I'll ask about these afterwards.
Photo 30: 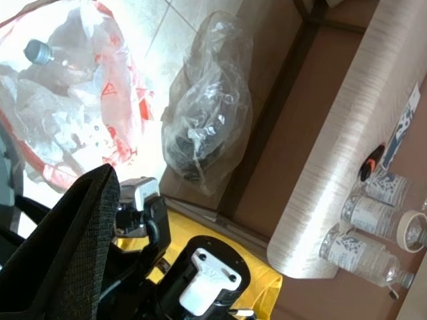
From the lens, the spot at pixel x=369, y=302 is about 1.00 metres away.
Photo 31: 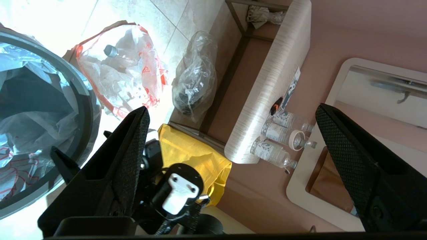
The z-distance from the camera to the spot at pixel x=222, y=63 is 1.18 metres.
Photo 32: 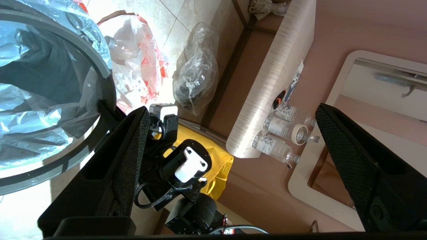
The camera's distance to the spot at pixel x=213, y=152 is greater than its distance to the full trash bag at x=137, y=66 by 0.27 metres.
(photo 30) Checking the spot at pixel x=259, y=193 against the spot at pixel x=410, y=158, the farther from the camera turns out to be the spot at pixel x=259, y=193.
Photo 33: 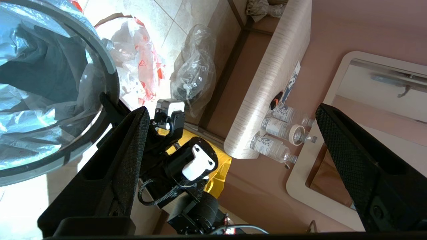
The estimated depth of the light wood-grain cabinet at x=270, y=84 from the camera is 0.77 metres.
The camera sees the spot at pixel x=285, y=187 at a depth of 1.02 metres.
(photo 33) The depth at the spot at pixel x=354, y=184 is 0.10 metres.
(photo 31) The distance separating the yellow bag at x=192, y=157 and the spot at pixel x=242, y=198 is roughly 0.41 metres.
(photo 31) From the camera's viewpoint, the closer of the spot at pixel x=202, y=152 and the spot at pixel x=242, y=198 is the spot at pixel x=202, y=152.
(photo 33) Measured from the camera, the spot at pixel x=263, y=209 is 1.05 metres away.
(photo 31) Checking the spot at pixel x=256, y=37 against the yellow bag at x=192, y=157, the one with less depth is the yellow bag at x=192, y=157.
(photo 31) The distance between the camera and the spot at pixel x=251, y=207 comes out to 1.08 metres.
